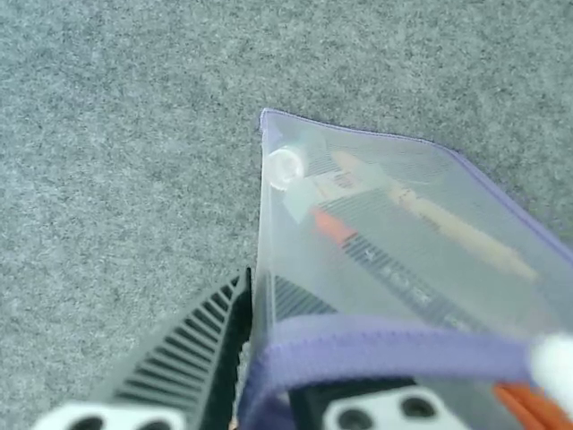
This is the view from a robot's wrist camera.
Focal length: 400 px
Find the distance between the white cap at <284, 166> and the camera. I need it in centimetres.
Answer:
It's roughly 25.6 cm from the lens.
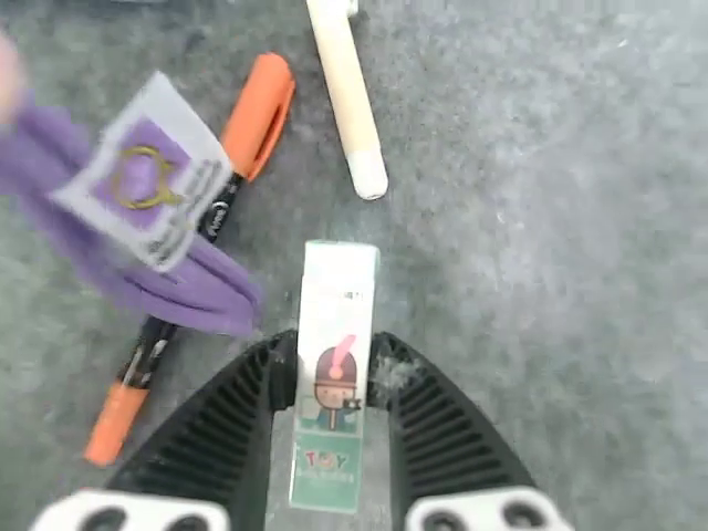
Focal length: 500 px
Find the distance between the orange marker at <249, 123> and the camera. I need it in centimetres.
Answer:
It's roughly 16.3 cm from the lens.
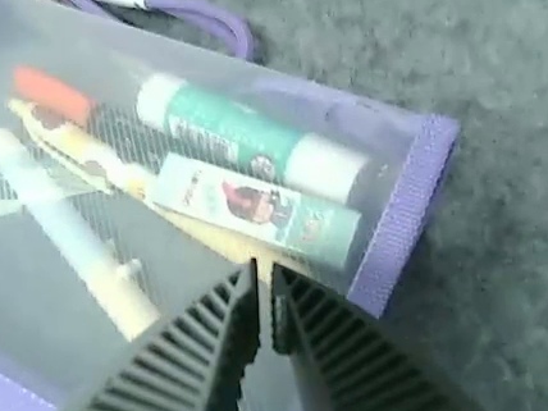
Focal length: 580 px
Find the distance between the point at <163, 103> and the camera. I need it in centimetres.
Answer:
It's roughly 19.5 cm from the lens.
